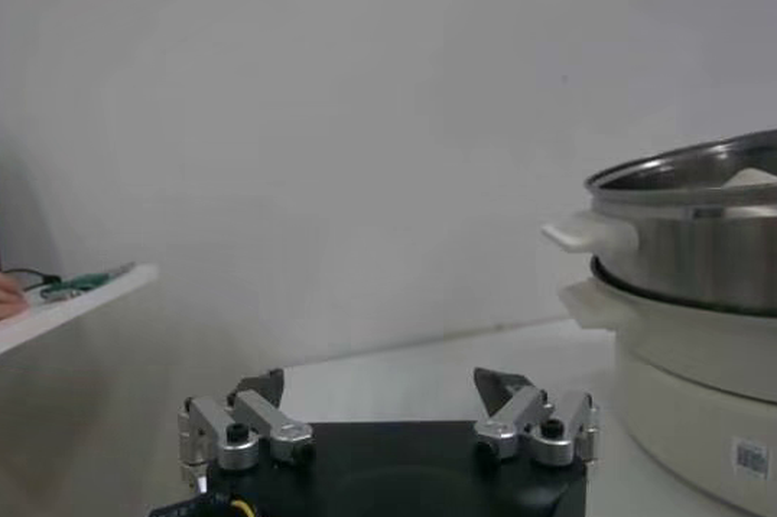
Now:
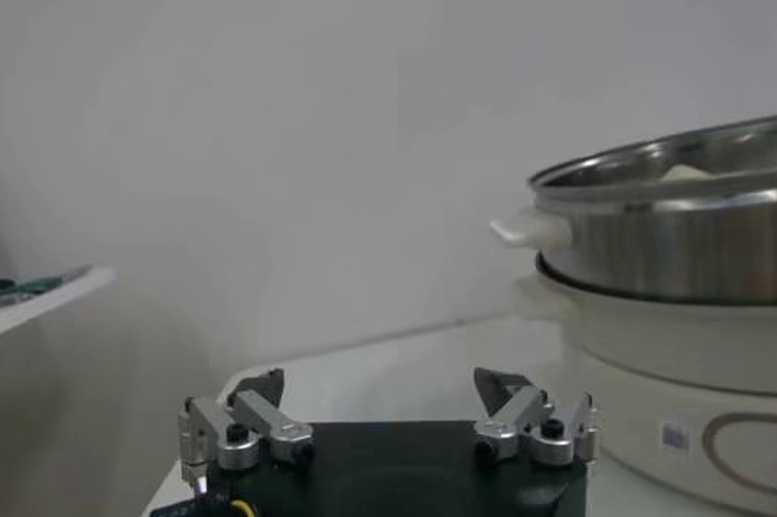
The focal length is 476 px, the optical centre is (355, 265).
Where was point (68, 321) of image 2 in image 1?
[110, 317]
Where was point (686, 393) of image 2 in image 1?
[764, 411]
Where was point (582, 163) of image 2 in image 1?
[644, 165]
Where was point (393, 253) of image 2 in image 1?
[433, 255]
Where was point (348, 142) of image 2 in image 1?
[390, 142]
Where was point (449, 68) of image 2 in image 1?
[495, 67]
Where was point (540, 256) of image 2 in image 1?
[596, 261]
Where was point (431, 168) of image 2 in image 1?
[473, 169]
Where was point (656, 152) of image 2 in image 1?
[723, 154]
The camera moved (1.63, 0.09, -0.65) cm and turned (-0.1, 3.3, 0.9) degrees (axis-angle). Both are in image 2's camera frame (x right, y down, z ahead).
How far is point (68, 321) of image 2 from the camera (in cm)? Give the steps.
Same point in image 1: (110, 317)
Lens distortion: small
Without the rotation = (110, 317) rotated by (0.1, -3.3, -0.9) degrees = (75, 322)
Disparity in x = 75 - 68 = 7 px, too small to triangulate
Depth ≈ 75.4 cm
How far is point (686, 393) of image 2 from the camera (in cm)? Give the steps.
Same point in image 1: (764, 411)
Lens distortion: small
Without the rotation = (764, 411) rotated by (0.1, -3.3, -0.9) degrees = (720, 398)
Disparity in x = 720 - 686 = 34 px
Pixels from centre = 720 - 355 = 365 px
Depth = (focal length · move right - pixels from centre · move ahead) / disparity = (476 · 1.63 - 365 · (-0.65)) / 34 = (775.88 - (-237.25)) / 34 = 1013.13 / 34 = 29.8 cm
